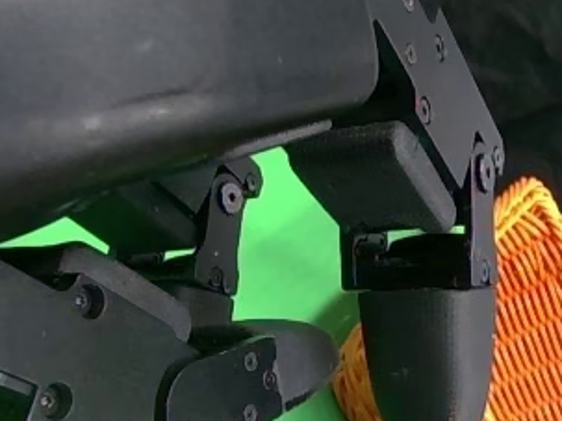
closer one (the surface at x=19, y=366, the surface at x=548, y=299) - The surface at x=19, y=366.
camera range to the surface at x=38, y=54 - 63 millimetres.
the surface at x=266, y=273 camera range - 325 millimetres.
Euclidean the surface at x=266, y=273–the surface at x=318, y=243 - 45 millimetres.
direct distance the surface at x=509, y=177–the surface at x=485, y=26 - 180 millimetres.
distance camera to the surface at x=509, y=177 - 884 millimetres.
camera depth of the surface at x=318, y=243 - 360 millimetres.
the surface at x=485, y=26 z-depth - 829 millimetres.
